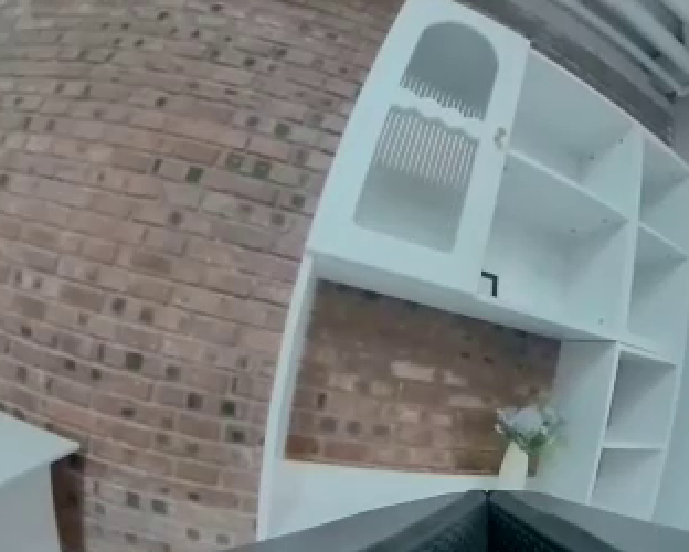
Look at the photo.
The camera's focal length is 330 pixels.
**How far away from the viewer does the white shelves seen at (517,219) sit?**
roughly 84.3 cm

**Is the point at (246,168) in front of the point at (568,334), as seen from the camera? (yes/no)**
no

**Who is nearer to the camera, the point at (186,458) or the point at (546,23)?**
the point at (186,458)

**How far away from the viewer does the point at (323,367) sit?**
roughly 83.4 cm

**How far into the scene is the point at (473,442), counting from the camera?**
roughly 81.5 cm

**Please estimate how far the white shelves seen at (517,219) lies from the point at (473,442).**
roughly 65.9 cm

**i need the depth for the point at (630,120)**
roughly 66.8 cm

